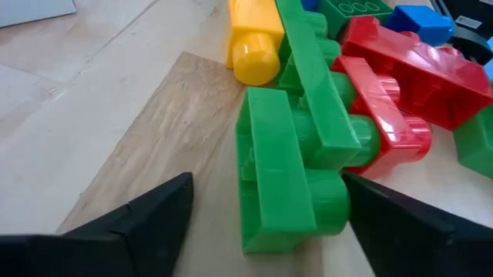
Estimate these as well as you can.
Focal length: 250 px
To point right at the green brick located at [473, 135], I need to shift 130 mm to the right and 6 mm up.
The distance between the lens and the green brick located at [473, 135] is 154 mm.
